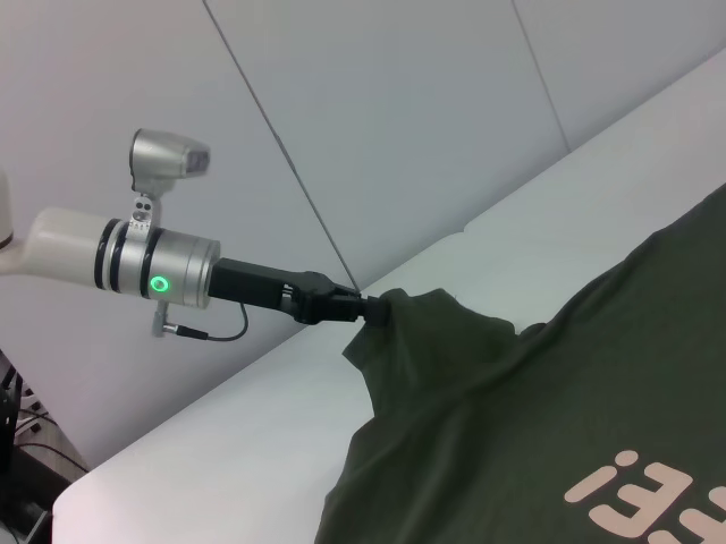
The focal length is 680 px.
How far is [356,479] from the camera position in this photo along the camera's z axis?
51.4cm

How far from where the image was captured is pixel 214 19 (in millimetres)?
818

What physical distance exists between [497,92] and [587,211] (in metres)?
0.266

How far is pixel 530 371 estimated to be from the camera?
1.768 ft

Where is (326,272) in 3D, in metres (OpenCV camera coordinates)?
(-0.058, -0.003, 0.923)

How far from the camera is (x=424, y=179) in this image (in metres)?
0.955

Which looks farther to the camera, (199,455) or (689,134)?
(689,134)

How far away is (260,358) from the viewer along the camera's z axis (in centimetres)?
88.0

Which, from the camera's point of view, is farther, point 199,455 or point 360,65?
point 360,65

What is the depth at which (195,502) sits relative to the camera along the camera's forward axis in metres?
0.635

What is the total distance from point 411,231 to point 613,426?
0.543 m

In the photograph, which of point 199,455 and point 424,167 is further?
point 424,167

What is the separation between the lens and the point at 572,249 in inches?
28.37

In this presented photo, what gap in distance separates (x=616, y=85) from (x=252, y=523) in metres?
0.824

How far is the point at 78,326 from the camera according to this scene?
81.3 cm

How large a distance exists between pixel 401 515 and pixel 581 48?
78.1cm

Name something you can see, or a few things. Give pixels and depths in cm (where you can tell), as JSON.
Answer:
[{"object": "small green light", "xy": [161, 285]}, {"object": "white counter", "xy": [228, 431], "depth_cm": 73.6}, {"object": "navy green shirt", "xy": [509, 431], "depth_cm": 49.3}]

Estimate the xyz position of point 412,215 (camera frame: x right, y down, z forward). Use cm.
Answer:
(6.0, -8.2, 95.7)
